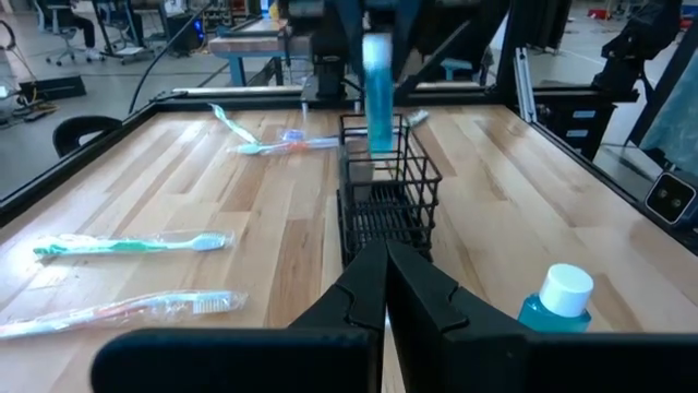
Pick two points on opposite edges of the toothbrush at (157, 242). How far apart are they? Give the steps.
Real span ≈ 19.0 cm
Endpoints: (36, 246), (226, 241)
Apparent span = sqrt((226 - 36)^2 + (246 - 241)^2) = 190 px
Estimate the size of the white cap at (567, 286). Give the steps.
Real span ≈ 2.8 cm
Endpoints: (557, 313), (575, 266)
Apparent span = sqrt((575 - 557)^2 + (313 - 266)^2) = 50 px
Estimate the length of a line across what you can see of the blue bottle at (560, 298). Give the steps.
Real span ≈ 3.1 cm
Endpoints: (529, 296), (587, 300)
Apparent span = sqrt((587 - 529)^2 + (300 - 296)^2) = 58 px
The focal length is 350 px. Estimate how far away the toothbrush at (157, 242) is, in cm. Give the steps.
Depth = focal length * real span / apparent span = 350 * 19.0 / 190 = 35.0 cm
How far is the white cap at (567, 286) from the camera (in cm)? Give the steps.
Depth = focal length * real span / apparent span = 350 * 2.8 / 50 = 19.6 cm
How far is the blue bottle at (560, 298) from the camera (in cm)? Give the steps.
Depth = focal length * real span / apparent span = 350 * 3.1 / 58 = 18.7 cm
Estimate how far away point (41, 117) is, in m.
3.34
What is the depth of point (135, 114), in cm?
68.1
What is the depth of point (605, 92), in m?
0.75
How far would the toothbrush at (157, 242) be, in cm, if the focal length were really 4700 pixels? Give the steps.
Depth = focal length * real span / apparent span = 4700 * 19.0 / 190 = 470.0 cm
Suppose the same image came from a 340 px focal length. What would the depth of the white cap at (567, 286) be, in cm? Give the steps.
Depth = focal length * real span / apparent span = 340 * 2.8 / 50 = 19.0 cm
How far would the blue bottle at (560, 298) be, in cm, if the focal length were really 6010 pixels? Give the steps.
Depth = focal length * real span / apparent span = 6010 * 3.1 / 58 = 321.2 cm
